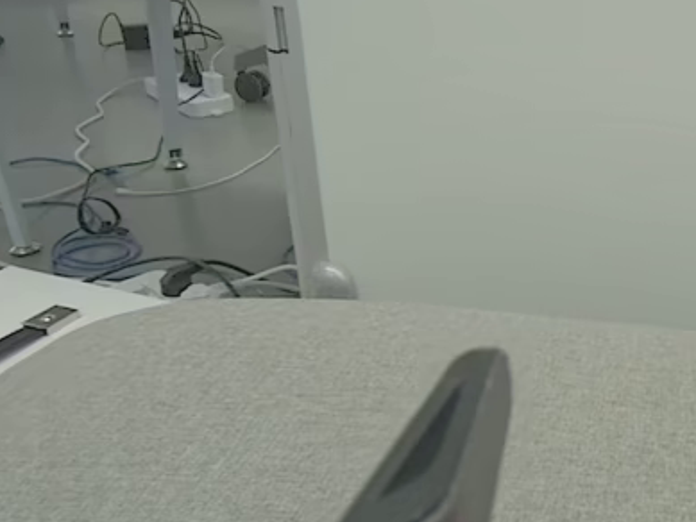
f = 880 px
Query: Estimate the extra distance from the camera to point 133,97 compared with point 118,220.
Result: 61.7cm
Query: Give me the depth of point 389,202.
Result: 73.7cm
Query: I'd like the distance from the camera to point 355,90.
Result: 70.3cm
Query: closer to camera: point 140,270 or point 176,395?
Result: point 176,395
